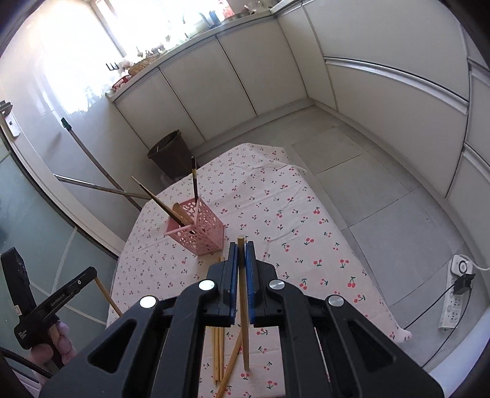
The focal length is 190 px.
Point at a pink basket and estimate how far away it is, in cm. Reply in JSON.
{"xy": [203, 237], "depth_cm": 33.9}
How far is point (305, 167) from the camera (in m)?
0.815
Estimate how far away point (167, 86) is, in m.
0.963
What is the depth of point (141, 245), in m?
0.513
